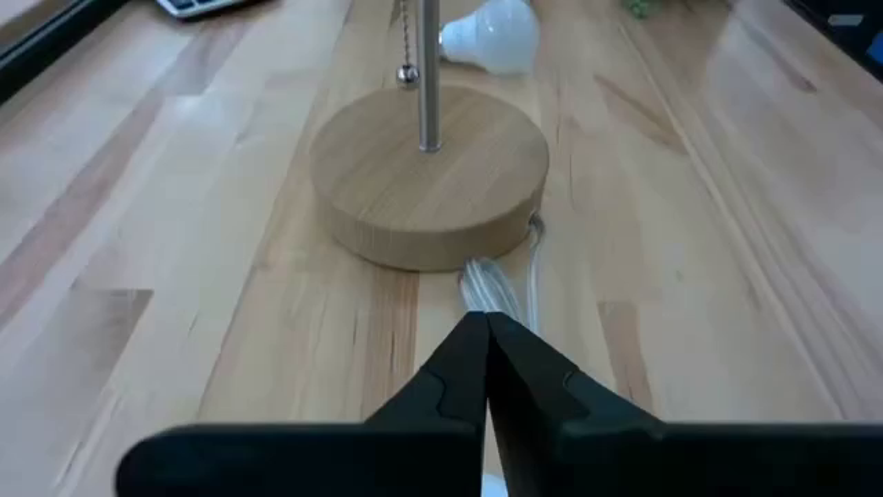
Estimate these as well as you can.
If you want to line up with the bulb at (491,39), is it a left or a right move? right
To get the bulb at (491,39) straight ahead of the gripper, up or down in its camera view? Up, as the camera sees it.
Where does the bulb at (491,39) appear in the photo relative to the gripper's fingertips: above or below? In the photo, the bulb at (491,39) is above the gripper's fingertips.
